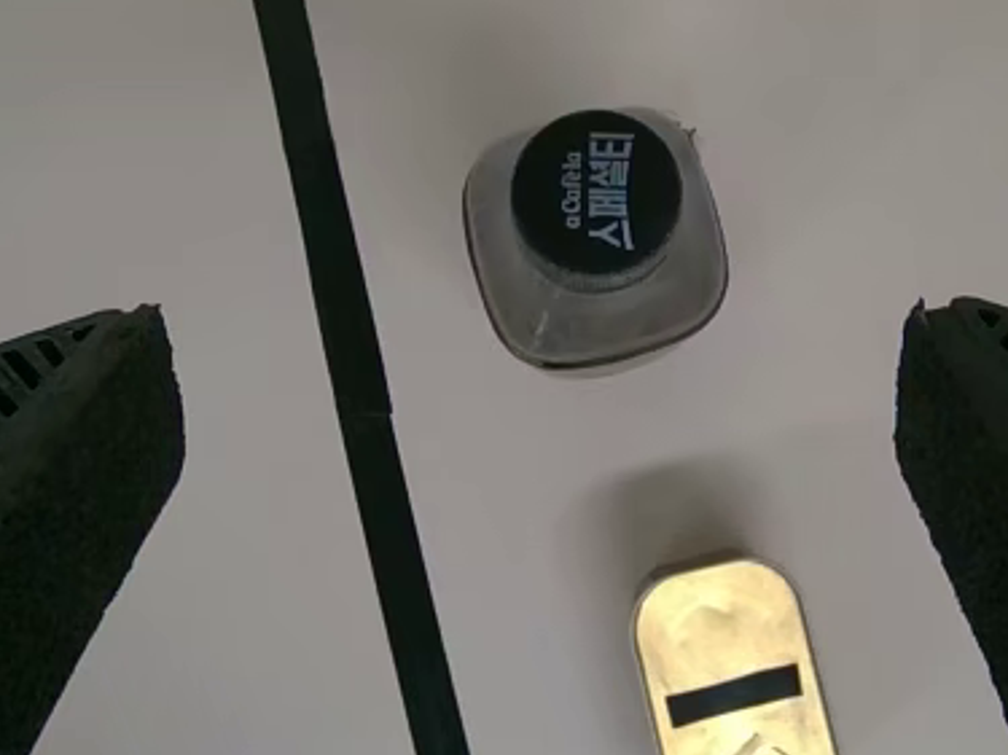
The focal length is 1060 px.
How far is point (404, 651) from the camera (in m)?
0.374
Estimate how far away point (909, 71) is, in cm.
41.6
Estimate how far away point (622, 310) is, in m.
0.264
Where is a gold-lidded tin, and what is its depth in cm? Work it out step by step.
Pixel: (724, 643)
Endpoints: (659, 750), (824, 709)
Size in pixels = sqrt((824 - 659)^2 + (750 - 709)^2) = 170 px
True size: about 5.3 cm
Depth = focal length * true size / size in pixels = 1060 * 5.3 / 170 = 33.0 cm
